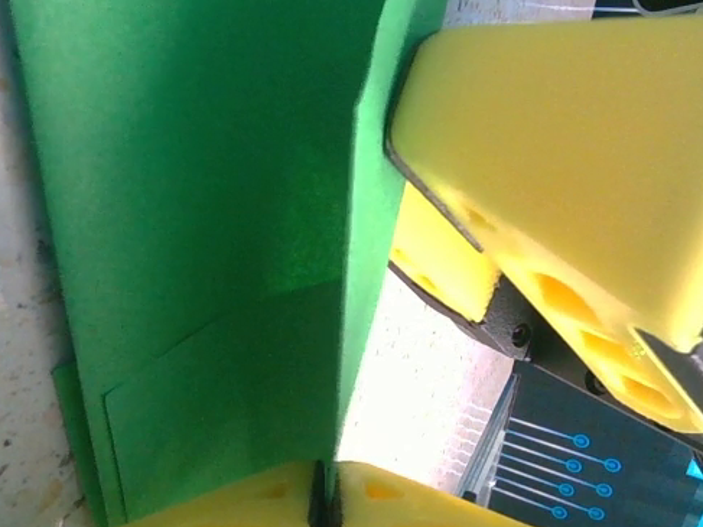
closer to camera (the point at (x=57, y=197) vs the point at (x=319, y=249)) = the point at (x=57, y=197)
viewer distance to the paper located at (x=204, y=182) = 3 in
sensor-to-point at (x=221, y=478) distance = 4 in
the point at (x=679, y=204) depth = 2 in
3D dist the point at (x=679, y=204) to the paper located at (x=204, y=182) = 2 in
